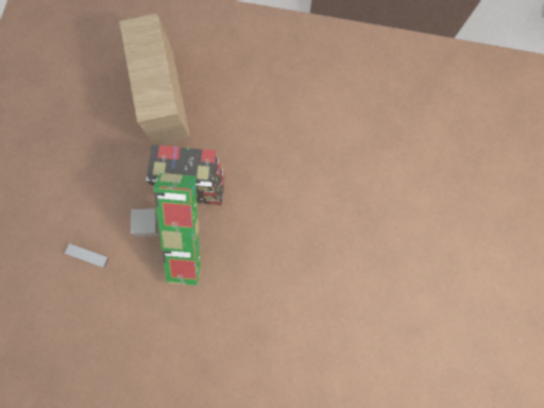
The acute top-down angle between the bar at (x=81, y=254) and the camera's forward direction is 71°.
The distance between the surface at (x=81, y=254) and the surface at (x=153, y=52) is 31.6 centimeters.
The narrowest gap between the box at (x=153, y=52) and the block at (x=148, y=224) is 10.8 centimeters.
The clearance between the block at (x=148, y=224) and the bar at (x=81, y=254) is 5.2 centimeters.
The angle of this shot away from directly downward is 12°.
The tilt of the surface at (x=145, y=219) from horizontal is 0°.
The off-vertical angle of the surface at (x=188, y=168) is 90°.
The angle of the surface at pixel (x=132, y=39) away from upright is 90°.
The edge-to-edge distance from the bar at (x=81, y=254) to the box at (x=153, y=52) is 18.8 centimeters.
